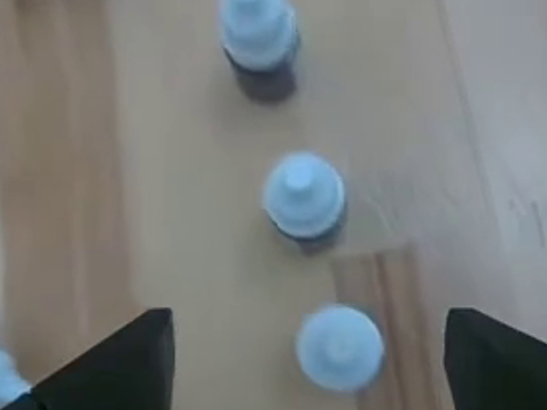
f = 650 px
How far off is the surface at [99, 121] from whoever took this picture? 186 millimetres
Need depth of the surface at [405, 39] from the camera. 182 millimetres
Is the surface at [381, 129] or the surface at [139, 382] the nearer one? the surface at [139, 382]
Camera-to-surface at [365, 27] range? 184 millimetres
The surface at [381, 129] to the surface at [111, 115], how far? 76 millimetres
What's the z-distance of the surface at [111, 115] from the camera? 186 millimetres
